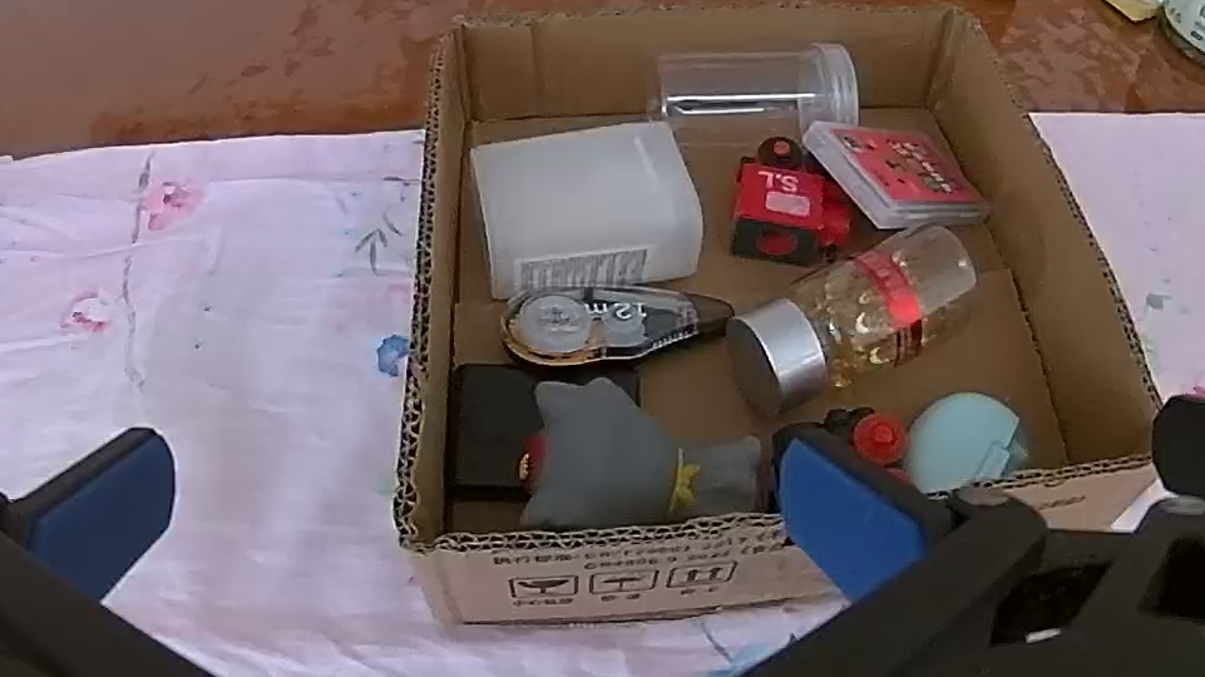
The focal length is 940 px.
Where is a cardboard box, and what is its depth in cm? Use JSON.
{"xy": [1050, 339], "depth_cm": 32.2}
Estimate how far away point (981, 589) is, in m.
0.073
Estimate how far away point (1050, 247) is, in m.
0.323
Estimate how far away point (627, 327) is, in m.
0.338
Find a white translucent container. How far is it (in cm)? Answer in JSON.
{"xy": [597, 203], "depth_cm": 35.2}
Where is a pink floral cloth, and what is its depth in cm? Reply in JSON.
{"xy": [221, 293], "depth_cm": 40.1}
